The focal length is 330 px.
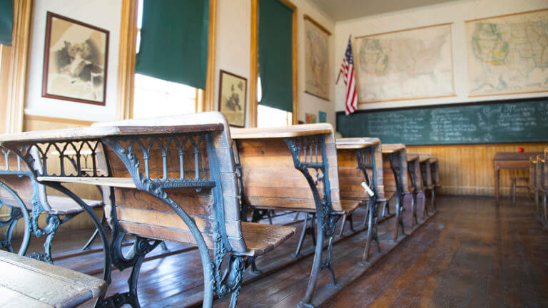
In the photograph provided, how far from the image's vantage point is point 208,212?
0.95 meters

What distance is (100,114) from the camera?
10.9ft

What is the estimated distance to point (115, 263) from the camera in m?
1.20

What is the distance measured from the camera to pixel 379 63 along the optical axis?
789cm

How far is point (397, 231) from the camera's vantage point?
2.87m

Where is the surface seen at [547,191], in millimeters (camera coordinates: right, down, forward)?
(2389, 327, 2850)

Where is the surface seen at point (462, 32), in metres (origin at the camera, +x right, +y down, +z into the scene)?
(4.15, -2.67, 7.17)

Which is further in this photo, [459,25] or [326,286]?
[459,25]

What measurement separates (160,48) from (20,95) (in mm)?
1653

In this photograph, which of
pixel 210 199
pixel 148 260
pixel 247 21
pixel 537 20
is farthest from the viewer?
pixel 537 20

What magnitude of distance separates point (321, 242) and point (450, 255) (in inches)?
53.6

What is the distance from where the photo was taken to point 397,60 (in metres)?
7.70

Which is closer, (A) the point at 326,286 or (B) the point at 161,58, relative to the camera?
(A) the point at 326,286

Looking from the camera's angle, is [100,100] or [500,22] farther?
[500,22]

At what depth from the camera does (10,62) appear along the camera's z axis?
2.71 meters

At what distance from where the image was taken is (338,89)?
8.37 meters

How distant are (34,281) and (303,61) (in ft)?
22.3

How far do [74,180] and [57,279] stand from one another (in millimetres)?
521

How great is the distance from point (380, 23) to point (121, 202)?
8.17 m

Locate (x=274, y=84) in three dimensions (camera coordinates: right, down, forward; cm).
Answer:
(1, -128, 600)

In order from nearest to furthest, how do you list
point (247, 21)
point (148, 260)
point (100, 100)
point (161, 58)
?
1. point (148, 260)
2. point (100, 100)
3. point (161, 58)
4. point (247, 21)

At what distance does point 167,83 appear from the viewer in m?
4.25

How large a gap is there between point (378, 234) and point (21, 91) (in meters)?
3.42
